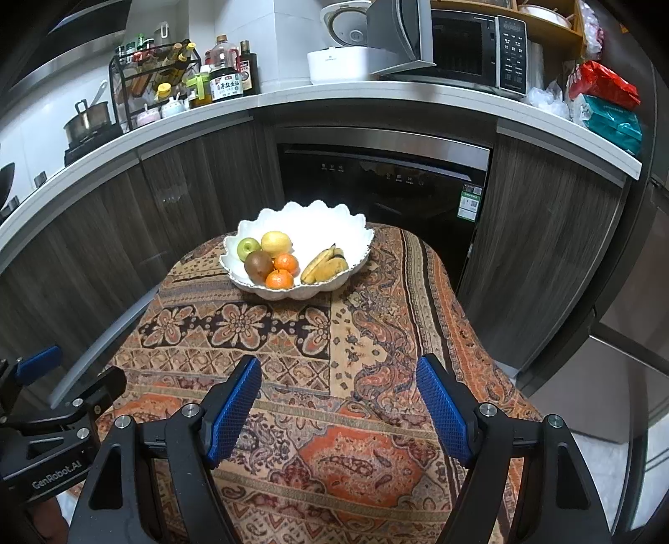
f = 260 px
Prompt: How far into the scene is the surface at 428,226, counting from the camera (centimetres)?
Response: Approximately 59.7 cm.

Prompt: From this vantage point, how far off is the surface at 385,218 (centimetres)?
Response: Estimated at 65.5 cm.

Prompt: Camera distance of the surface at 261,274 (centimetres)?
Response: Maybe 42.0 cm.

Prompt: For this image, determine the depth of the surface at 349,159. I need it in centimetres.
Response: The depth is 59.2 cm.

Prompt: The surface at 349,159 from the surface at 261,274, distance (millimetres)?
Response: I get 382 mm.

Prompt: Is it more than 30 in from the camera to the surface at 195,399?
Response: No

